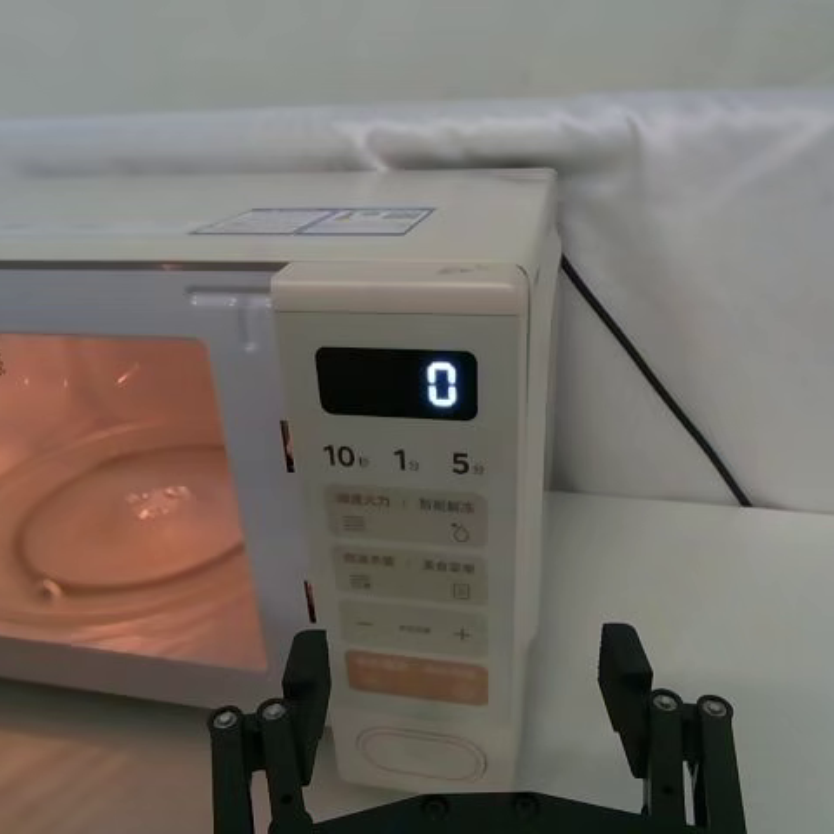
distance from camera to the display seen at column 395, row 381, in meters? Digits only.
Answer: 0.220
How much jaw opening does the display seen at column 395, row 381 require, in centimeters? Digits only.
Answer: 2.3
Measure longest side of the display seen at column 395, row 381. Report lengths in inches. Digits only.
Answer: 2.0
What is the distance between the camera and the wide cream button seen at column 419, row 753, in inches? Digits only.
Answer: 11.8
